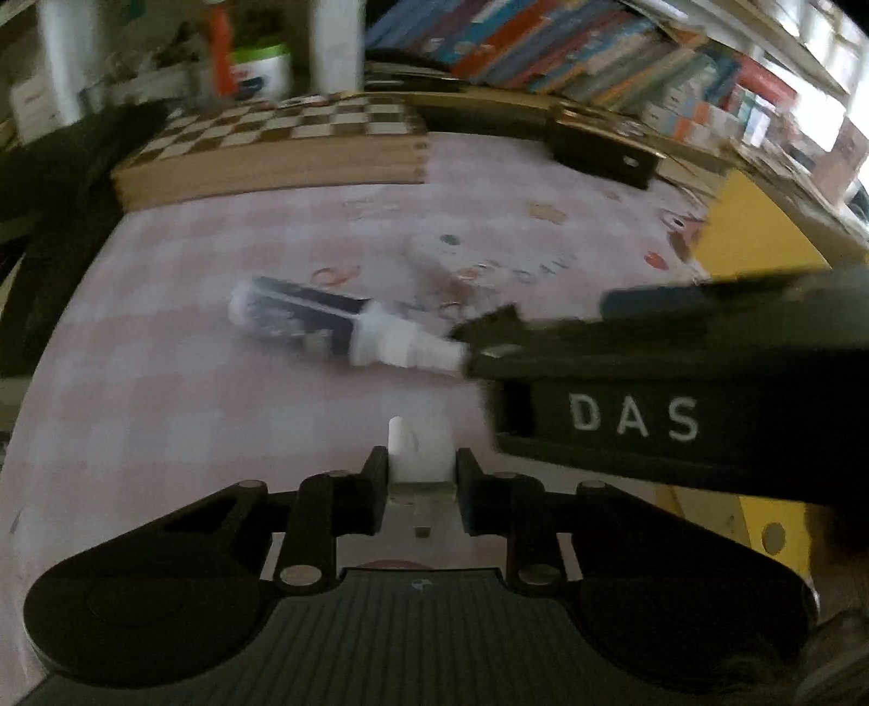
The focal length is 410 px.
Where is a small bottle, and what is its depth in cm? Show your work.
Location: (357, 329)
Endpoints: (340, 356), (357, 297)
Span in pixels = sqrt((357 - 340)^2 + (356 - 297)^2) = 61 px
Real span ≈ 2.8 cm
Depth = focal length * real span / span in pixels = 410 * 2.8 / 61 = 18.8 cm
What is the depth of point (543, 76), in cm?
44.0
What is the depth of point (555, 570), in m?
0.061
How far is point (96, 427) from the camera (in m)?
0.163
